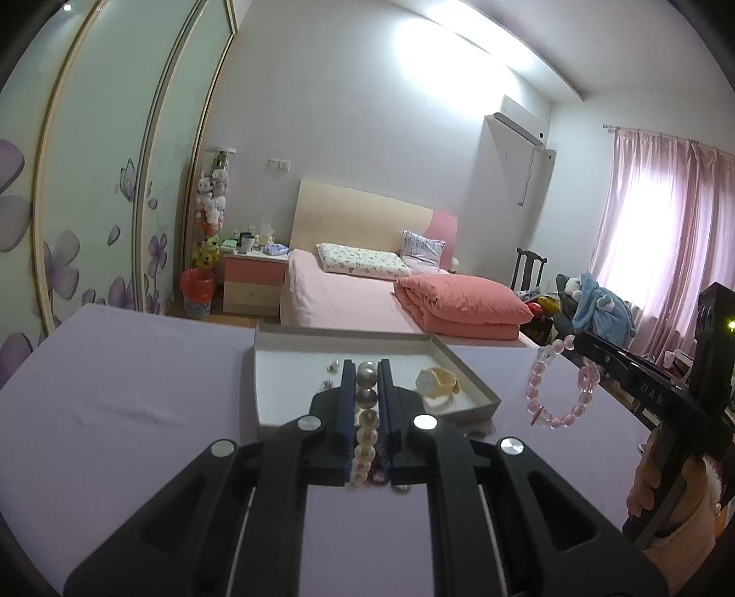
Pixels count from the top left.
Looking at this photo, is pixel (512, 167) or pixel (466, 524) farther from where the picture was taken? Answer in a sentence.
The more distant is pixel (512, 167).
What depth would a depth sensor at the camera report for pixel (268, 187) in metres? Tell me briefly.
1.95 metres, roughly.
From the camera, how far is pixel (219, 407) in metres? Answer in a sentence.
It's about 0.27 metres away.
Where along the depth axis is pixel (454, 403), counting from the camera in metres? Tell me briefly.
Estimated at 0.38 metres.
